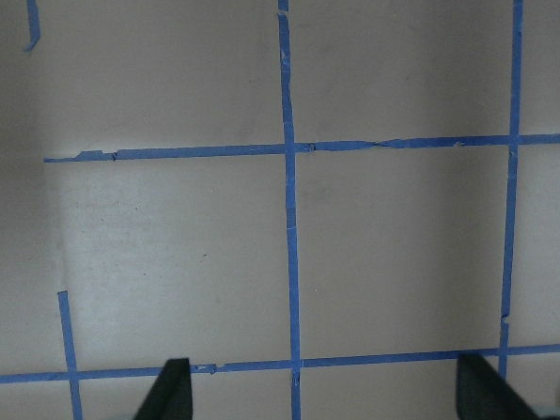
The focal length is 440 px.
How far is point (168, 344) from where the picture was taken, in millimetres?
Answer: About 481 mm.
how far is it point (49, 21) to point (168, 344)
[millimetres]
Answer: About 350 mm.
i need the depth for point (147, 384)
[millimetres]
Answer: About 488 mm.
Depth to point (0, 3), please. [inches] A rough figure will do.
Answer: About 17 in.
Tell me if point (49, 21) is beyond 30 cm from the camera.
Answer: Yes.
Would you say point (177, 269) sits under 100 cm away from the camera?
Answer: Yes.
